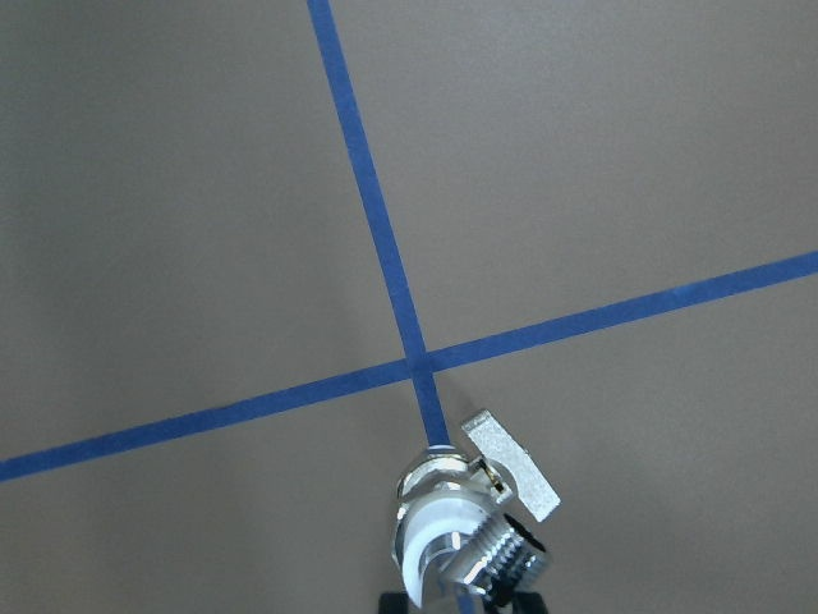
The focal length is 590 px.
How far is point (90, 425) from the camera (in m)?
0.287
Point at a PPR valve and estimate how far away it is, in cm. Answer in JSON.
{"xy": [432, 511], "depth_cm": 19.3}
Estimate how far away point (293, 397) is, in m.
0.282
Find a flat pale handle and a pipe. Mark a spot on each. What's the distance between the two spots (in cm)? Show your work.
Flat pale handle: pixel (511, 462), depth ≈ 22.8 cm
Pipe: pixel (500, 560), depth ≈ 15.5 cm
Offset across the image ≈ 1.7 cm
Depth offset = 22.8 - 15.5 = 7.3 cm
Straight-line distance = √(offset across the image² + depth offset²) = √(1.7² + 7.3²) = 7.5 cm
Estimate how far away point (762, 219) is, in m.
0.272
